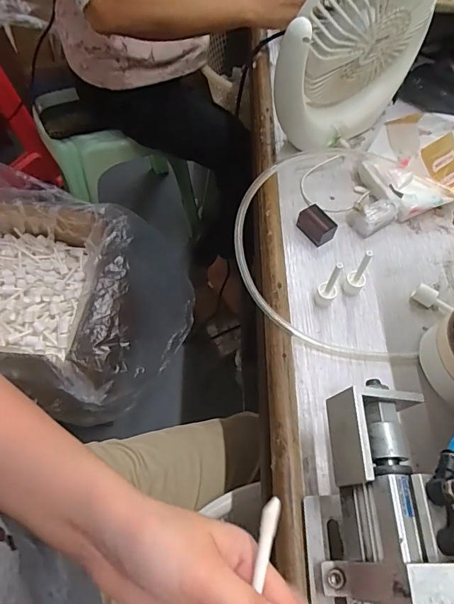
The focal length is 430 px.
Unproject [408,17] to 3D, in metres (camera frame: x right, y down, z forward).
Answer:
(0.185, -0.290, 0.423)

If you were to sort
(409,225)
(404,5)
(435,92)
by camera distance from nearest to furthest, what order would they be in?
1. (404,5)
2. (409,225)
3. (435,92)

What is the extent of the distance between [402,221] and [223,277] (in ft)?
2.223

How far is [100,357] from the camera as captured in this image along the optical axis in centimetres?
68.0

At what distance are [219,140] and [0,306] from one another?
21.68 inches

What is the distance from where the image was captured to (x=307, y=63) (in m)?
0.415

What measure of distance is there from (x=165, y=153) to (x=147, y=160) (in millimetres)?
542

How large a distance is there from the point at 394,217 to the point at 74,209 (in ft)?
1.898

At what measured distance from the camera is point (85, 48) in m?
0.765

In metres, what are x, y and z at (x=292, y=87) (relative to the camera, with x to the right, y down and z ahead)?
(0.069, -0.225, 0.442)

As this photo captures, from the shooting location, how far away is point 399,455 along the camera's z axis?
289 mm

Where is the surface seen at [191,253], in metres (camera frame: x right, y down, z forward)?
(-0.112, -0.154, 1.370)

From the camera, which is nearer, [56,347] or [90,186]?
[56,347]

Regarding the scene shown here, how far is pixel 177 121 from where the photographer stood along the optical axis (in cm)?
87.0

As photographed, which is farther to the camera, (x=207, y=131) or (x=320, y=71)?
(x=207, y=131)

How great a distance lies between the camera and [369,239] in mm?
479

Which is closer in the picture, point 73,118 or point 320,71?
point 320,71

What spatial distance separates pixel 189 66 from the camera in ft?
2.769

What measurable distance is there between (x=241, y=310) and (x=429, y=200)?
26.68 inches

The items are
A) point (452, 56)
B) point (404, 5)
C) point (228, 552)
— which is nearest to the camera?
point (228, 552)

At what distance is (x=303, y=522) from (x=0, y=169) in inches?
35.12

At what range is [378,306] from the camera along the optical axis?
17.16 inches

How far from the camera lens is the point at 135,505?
239 millimetres
